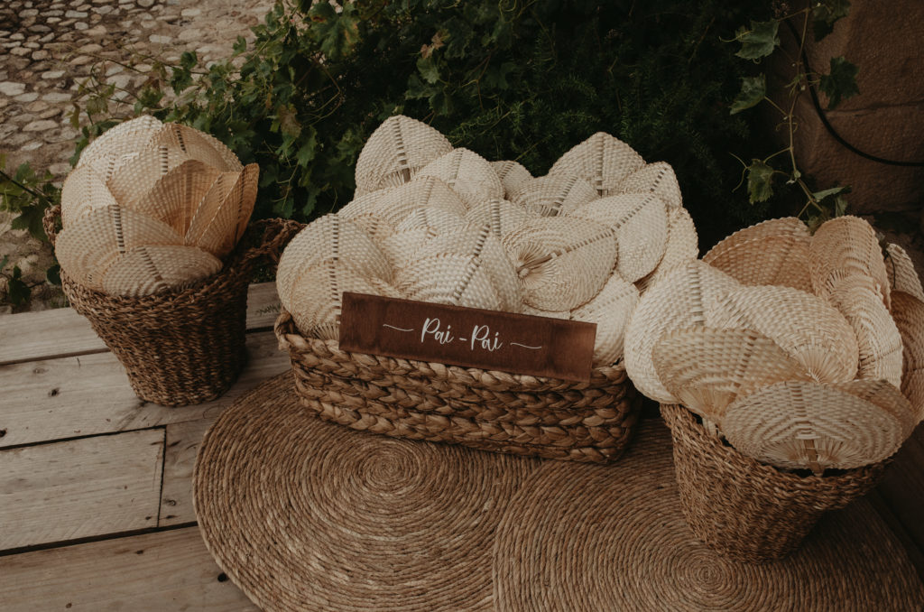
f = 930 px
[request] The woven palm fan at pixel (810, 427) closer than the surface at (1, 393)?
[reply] Yes.
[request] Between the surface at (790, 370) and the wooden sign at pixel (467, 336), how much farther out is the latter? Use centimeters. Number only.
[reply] 15.2
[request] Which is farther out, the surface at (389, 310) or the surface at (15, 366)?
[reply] surface at (15, 366)
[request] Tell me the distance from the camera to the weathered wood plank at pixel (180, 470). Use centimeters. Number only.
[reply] 125.0
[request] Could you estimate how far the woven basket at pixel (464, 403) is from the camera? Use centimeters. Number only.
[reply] 115.4
